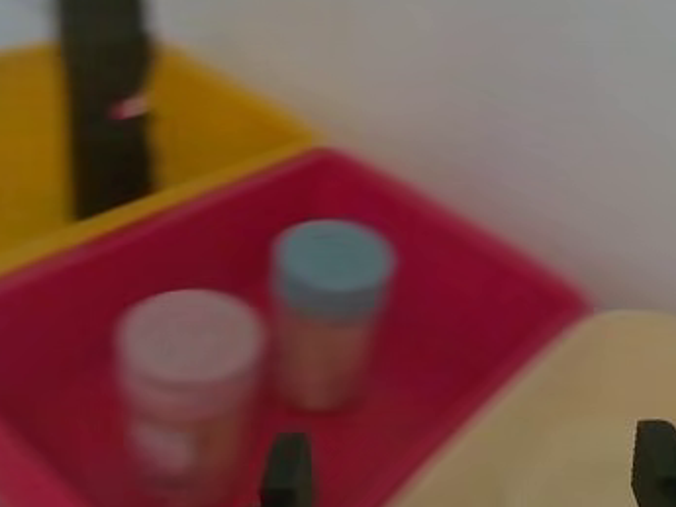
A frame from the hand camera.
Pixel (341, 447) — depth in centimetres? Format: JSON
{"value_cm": 36.3}
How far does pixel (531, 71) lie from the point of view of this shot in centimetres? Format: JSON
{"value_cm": 41.7}
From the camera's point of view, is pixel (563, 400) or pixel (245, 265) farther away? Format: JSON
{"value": "pixel (245, 265)"}
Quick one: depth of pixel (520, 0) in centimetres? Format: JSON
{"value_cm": 40.5}
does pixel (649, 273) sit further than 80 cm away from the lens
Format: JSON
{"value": false}
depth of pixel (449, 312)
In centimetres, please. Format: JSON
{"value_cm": 41.8}
